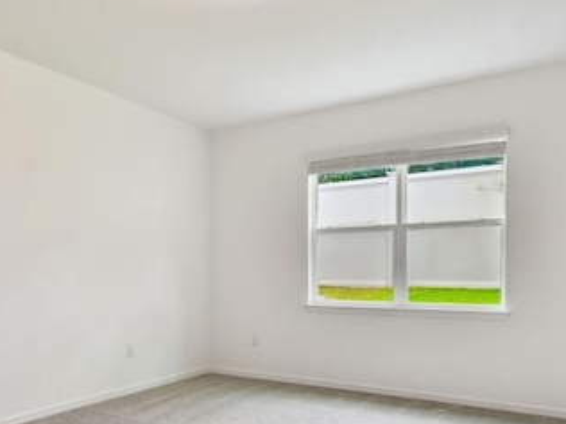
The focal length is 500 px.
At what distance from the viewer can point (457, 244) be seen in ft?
14.0

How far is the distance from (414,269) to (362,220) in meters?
0.68

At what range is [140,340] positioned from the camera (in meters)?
4.41

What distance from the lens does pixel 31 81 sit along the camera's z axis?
146 inches

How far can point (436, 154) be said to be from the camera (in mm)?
4347

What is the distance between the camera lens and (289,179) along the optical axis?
199 inches

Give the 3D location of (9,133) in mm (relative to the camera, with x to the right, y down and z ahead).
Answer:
(-1935, -543, 3515)

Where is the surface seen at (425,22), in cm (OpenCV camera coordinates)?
(85, -113, 327)

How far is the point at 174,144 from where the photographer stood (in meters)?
5.08

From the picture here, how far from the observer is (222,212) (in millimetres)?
5360

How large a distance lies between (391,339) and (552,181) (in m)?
1.75

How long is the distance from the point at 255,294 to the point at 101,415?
1.99m

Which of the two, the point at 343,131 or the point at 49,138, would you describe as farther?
the point at 343,131

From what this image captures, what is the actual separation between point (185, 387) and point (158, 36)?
9.71 feet

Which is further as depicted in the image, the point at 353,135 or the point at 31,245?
the point at 353,135

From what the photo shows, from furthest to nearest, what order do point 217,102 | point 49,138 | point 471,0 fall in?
point 217,102
point 49,138
point 471,0

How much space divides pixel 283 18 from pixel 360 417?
2762 mm

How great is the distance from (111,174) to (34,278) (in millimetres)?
1163

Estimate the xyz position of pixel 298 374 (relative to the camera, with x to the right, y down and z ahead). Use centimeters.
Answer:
(14, 159, 474)

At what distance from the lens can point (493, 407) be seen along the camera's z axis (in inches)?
152

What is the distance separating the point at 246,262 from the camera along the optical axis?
5161mm

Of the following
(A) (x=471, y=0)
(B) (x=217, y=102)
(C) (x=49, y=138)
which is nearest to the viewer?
(A) (x=471, y=0)

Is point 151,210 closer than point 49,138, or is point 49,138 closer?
point 49,138
